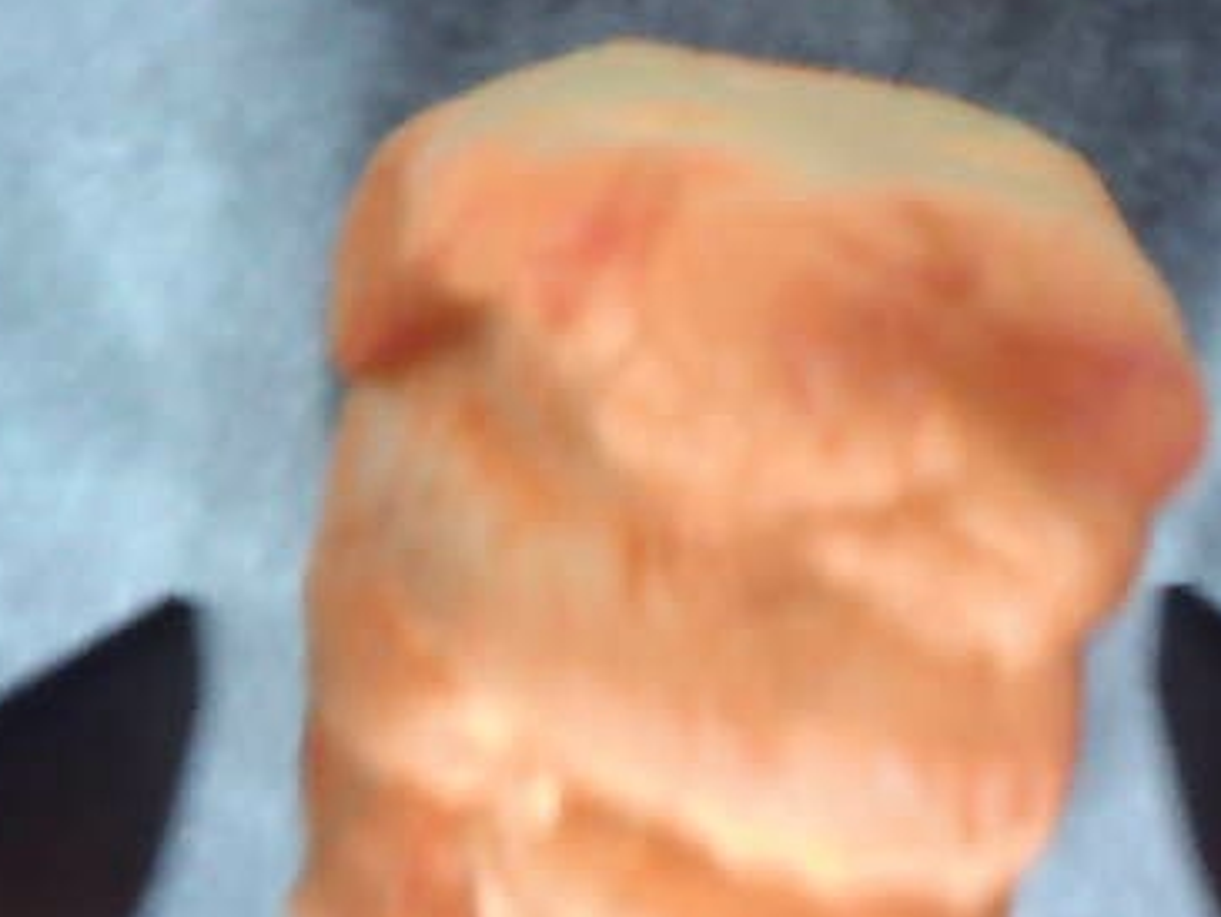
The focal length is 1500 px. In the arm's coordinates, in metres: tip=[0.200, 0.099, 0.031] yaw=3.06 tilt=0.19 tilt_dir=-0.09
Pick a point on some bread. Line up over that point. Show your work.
Bread: at (747, 587)
Going straight down, the gripper lands at: (684, 638)
Gap right in the picture: about 0.008 m
Gap up in the picture: about 0.025 m
Picture right, in the arm's axes = (cos(yaw), sin(yaw)) = (cos(3.06), sin(3.06)) = (-0.997, 0.082)
Picture up, in the arm's axes = (-sin(yaw), cos(yaw)) = (-0.082, -0.997)
Move = gap right * picture right + gap up * picture up = 0.008 * (-0.997, 0.082) + 0.025 * (-0.082, -0.997) = (-0.010, -0.024) m
Goal = tip + move = (0.200, 0.099) + (-0.010, -0.024) = (0.190, 0.075) m
Length of the move = sqrt((-0.010)^2 + (-0.024)^2) = 0.026 m
Lined up before the move (within 0.02 m)? 0.026 >= 0.02, so no
